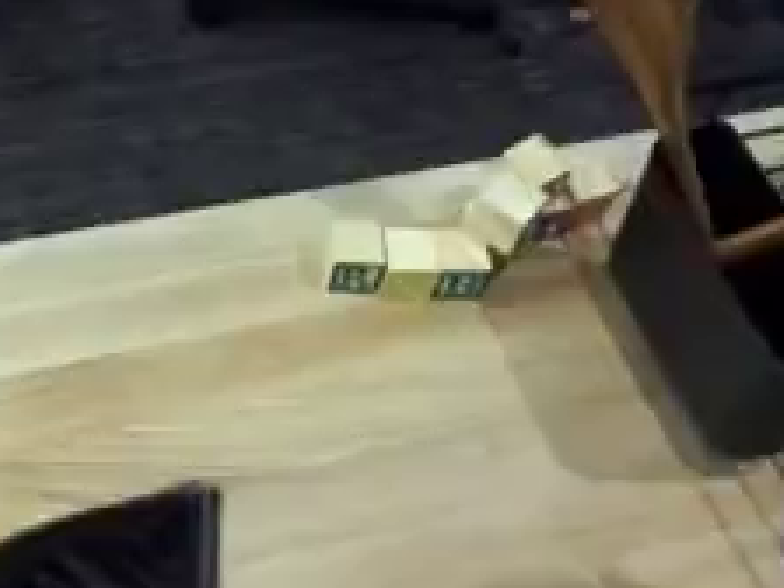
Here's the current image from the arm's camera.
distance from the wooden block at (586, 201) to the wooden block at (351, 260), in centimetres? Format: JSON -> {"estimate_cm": 15.6}
